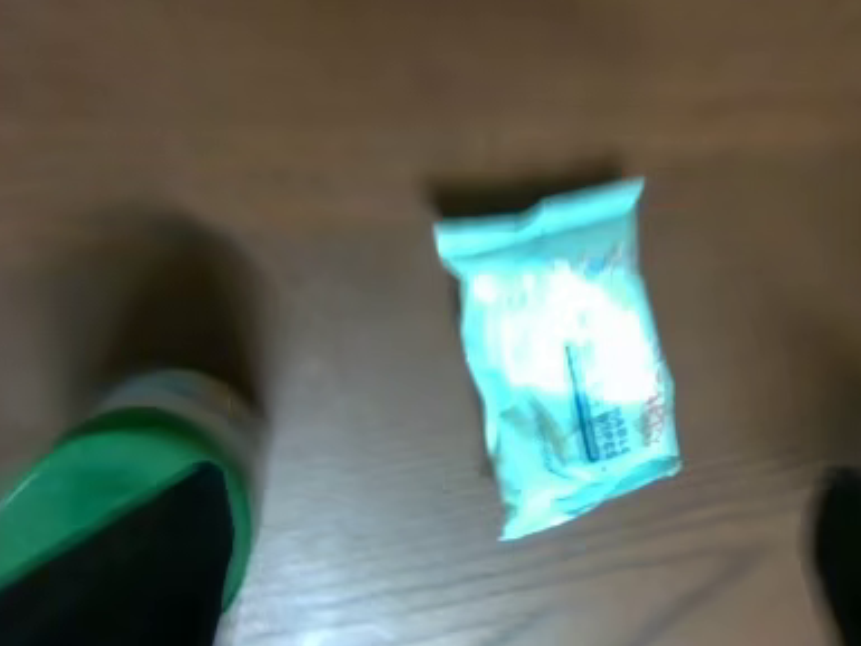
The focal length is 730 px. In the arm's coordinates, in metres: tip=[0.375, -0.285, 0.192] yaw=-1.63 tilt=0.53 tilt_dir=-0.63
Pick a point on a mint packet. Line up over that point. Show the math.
Mint packet: at (555, 318)
Where the gripper would land: (363, 324)
Error right in the image ≈ 0.070 m
Error up in the image ≈ 0.003 m
Image right, in the arm's axes = (cos(yaw), sin(yaw)) = (cos(-1.63), sin(-1.63)) = (-0.059, -0.998)
Image up, in the arm's axes = (-sin(yaw), cos(yaw)) = (0.998, -0.059)
Move = error right * image right + error up * image up = 0.070 * (-0.059, -0.998) + 0.003 * (0.998, -0.059) = (-0.001, -0.070) m
Goal = tip + move = (0.375, -0.285) + (-0.001, -0.070) = (0.374, -0.355) m
Distance to move = sqrt((-0.001)^2 + (-0.070)^2) = 0.070 m
Lined up before moving (within 0.02 m)? 0.070 >= 0.02, so no
